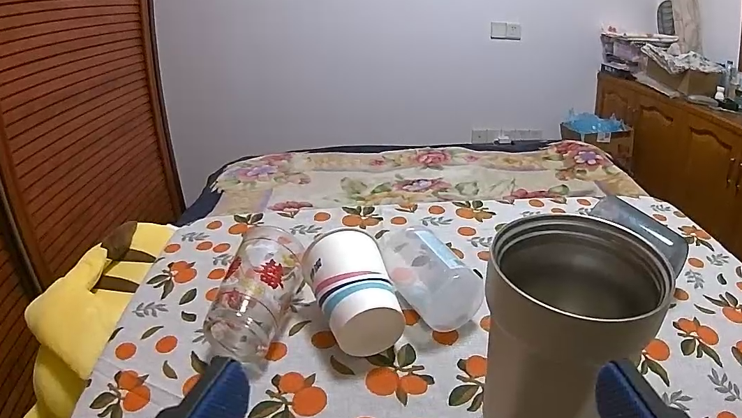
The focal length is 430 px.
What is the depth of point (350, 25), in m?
1.96
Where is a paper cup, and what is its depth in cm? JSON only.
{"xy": [343, 265], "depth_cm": 31.4}
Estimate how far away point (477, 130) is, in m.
2.35
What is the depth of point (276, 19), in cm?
187.8
